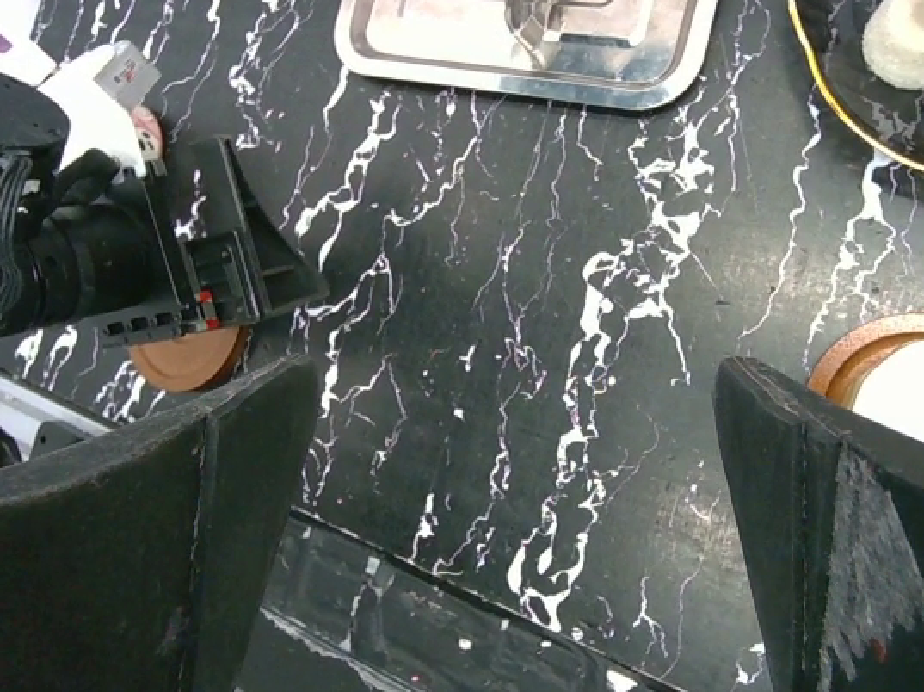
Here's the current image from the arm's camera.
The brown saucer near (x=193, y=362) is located 41.0 centimetres from the end effector's fingertips.
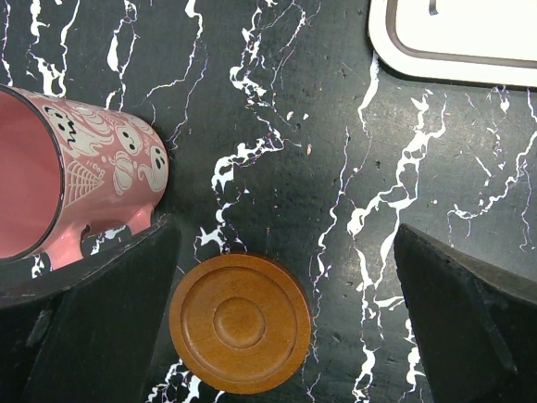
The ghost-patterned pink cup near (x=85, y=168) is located 10.6 centimetres from the end effector's fingertips.
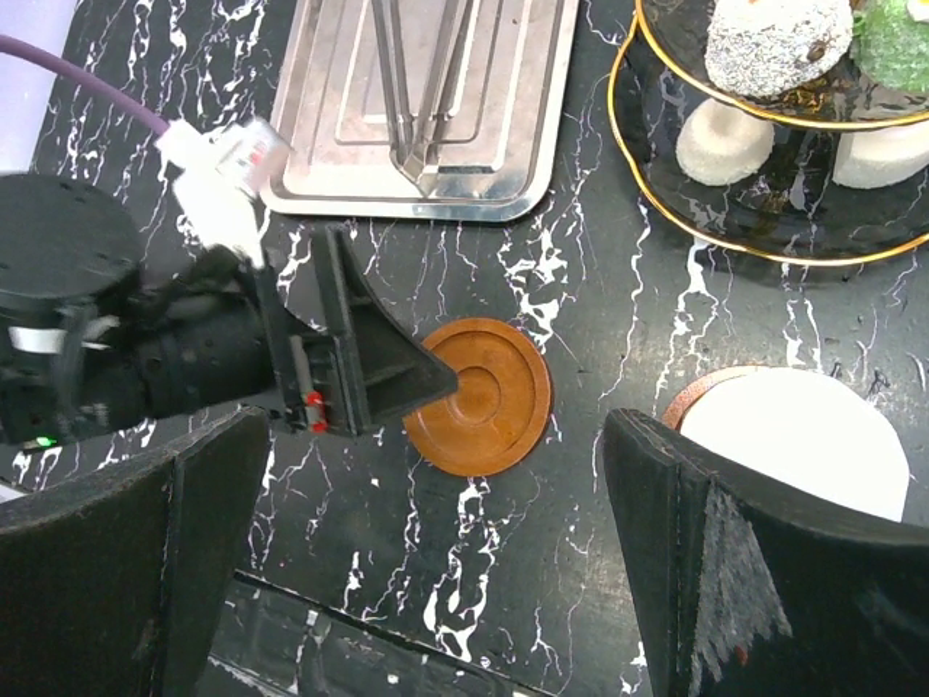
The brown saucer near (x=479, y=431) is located 24.5 centimetres from the end effector's fingertips.
